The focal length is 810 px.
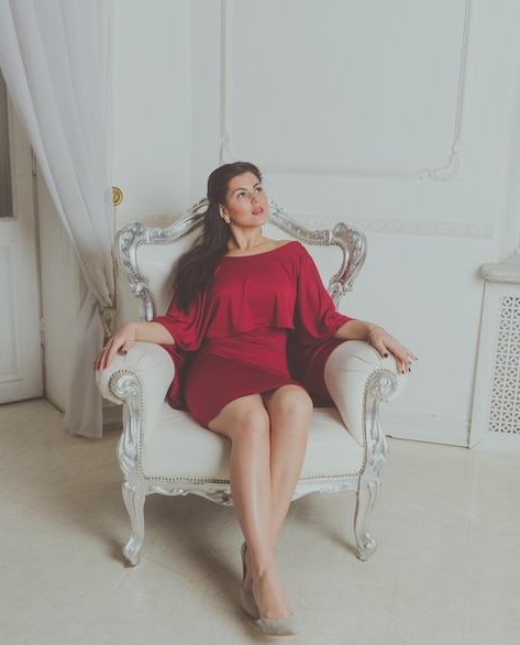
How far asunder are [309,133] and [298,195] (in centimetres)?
25

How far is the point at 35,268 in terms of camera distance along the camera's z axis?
11.8 ft

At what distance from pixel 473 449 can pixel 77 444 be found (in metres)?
1.60

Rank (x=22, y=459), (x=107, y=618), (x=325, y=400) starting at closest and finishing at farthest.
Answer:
(x=107, y=618) → (x=325, y=400) → (x=22, y=459)

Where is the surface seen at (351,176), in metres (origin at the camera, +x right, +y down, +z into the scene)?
(0.37, -0.59, 3.29)

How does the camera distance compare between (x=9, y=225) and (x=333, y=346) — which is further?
(x=9, y=225)

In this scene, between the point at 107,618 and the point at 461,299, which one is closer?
the point at 107,618

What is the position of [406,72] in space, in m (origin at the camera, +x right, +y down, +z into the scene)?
(0.57, -0.97, 3.15)

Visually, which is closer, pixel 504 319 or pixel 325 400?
pixel 325 400

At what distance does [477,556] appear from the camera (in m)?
2.48

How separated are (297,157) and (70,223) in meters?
0.96

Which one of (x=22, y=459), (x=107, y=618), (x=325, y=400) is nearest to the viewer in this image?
(x=107, y=618)

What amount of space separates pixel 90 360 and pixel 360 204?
125 cm

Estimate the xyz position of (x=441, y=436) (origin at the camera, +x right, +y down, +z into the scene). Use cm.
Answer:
(75, 47, 336)

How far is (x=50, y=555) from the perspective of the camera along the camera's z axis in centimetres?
243

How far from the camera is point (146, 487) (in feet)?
7.69

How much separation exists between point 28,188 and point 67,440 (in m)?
1.08

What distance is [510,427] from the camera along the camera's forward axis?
3288mm

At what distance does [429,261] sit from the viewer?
10.7ft

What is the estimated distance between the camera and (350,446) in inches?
91.2

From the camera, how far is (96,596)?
7.29ft

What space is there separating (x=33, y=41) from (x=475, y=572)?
2.19 m

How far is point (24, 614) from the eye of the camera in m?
2.13
